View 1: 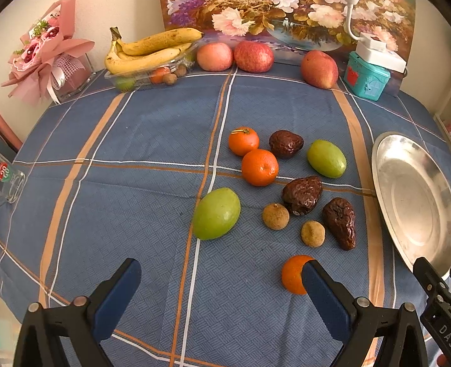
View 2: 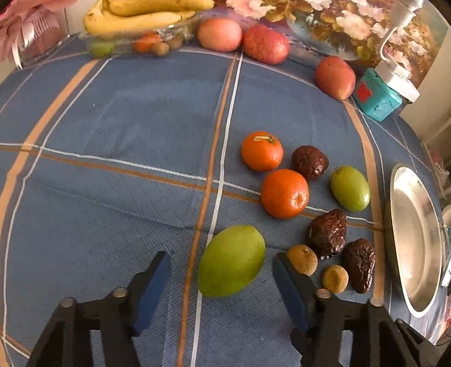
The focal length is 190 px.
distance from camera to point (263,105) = 212mm
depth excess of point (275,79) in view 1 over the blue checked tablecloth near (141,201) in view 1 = 109mm
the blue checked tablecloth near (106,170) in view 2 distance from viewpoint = 142mm
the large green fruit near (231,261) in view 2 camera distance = 103mm
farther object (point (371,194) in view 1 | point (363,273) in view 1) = Point (371,194) in view 1
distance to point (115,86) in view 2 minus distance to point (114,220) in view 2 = 61mm
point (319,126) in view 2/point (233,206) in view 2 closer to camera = Point (233,206) in view 2
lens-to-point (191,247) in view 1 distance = 181mm
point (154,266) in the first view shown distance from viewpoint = 172mm
